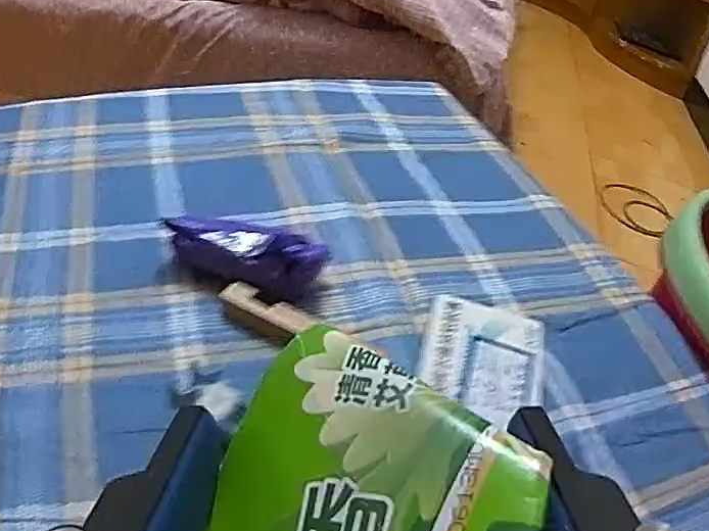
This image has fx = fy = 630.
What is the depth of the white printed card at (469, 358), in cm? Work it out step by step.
Actual span ≈ 5.1 cm
Opposite edges: (422, 346), (542, 377)
Span in pixels = √((542 - 422)² + (377 - 346)²) = 124 px
Distance = focal length · actual span / span in pixels = 630 · 5.1 / 124 = 25.9 cm
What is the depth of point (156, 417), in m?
0.223
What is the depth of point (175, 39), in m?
0.868
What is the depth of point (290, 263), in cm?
26.7
